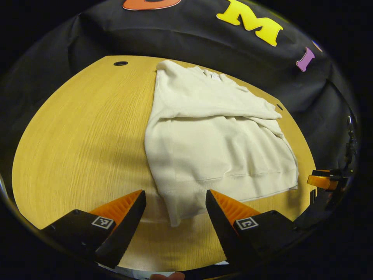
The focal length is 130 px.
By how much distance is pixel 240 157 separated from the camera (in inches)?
7.83

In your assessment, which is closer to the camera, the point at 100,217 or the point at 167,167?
the point at 100,217

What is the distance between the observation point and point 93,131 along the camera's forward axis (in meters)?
0.162

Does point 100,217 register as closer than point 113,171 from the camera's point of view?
Yes

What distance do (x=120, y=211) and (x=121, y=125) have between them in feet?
0.499

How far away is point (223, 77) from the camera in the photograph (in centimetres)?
41.1

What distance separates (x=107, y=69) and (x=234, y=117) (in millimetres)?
418

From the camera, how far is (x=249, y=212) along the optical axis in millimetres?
85

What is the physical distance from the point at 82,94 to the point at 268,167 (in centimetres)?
46.1

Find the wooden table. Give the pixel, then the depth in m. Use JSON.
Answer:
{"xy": [87, 136], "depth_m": 0.154}

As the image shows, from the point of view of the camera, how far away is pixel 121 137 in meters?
0.173

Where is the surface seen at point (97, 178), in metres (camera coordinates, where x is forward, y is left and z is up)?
(0.127, 0.117, -0.057)

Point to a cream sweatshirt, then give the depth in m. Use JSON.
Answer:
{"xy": [215, 143], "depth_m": 0.208}

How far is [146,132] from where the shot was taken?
0.585 feet

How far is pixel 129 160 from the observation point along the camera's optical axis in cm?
15.8

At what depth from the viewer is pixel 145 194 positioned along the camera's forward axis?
13.1 centimetres

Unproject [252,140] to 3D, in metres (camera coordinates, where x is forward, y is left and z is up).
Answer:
(0.240, -0.141, -0.001)

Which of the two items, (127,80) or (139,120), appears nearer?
(139,120)

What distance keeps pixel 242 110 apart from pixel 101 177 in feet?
1.087
